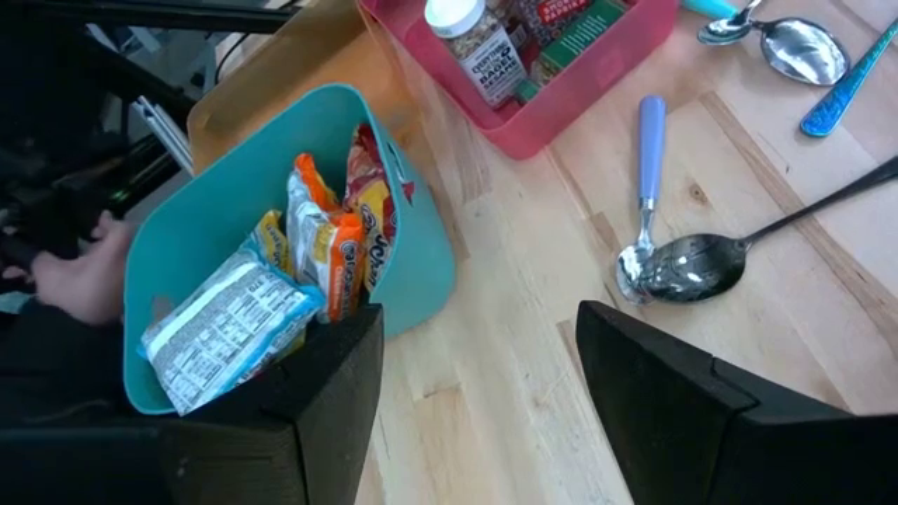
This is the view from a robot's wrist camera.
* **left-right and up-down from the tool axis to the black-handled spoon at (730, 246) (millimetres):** right by 171, down by 44
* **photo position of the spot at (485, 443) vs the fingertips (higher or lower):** lower
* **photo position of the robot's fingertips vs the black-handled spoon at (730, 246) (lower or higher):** lower
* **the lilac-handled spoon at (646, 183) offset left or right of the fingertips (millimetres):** right by 133
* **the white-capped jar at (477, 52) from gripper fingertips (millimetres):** 293
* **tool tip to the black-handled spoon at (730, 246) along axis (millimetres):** 177
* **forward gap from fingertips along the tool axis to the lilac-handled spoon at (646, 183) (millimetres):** 228
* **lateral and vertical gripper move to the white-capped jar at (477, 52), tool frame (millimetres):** right by 13, up by 74
